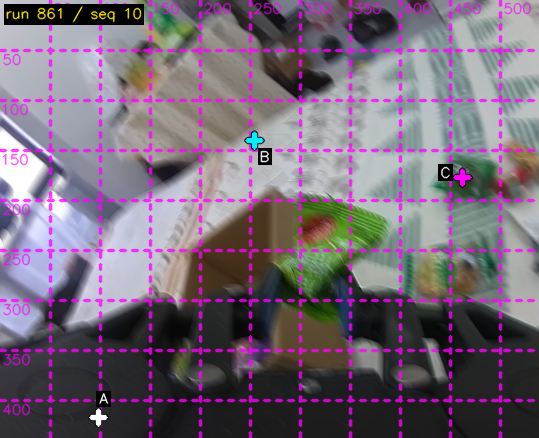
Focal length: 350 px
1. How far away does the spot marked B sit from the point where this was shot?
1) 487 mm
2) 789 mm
2)
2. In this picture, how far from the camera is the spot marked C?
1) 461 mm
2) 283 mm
2)
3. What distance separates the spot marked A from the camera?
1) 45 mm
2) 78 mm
1)
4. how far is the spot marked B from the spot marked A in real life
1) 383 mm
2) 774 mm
2)
